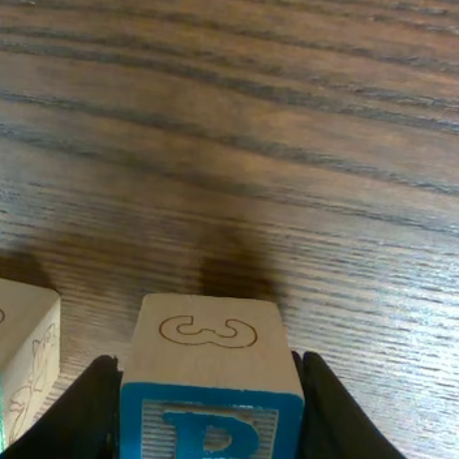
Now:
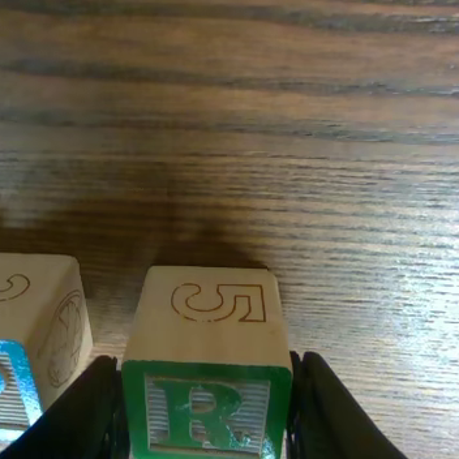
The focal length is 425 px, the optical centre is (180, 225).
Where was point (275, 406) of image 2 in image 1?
on the gripper
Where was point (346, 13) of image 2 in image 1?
out of view
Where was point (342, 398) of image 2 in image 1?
on the gripper
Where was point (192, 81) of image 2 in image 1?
[386, 176]
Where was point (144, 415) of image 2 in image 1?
moved
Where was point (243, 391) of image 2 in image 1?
moved
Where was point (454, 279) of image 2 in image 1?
out of view
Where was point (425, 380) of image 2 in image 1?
out of view
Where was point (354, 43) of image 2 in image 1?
out of view
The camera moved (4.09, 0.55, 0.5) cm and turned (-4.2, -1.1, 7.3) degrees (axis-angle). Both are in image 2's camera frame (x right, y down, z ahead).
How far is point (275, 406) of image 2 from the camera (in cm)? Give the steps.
Same point in image 1: it moves with the camera, so can't triangulate
Depth: about 7.6 cm
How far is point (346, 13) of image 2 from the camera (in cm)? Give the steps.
Same point in image 1: out of view, so can't triangulate
Depth: about 7.4 cm
